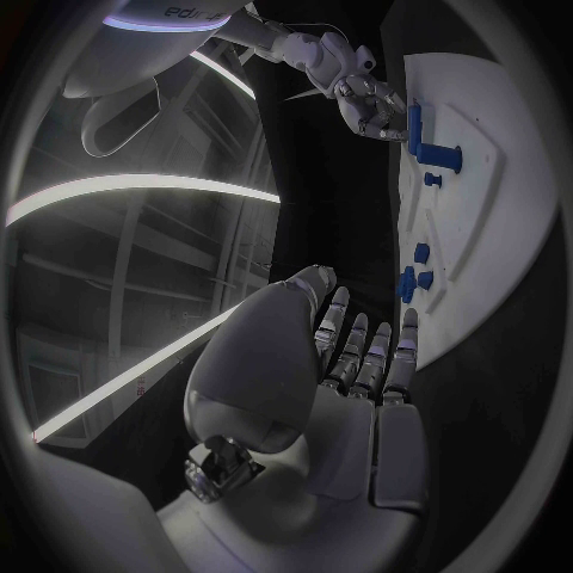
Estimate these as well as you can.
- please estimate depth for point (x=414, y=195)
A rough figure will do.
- Approximately 19cm
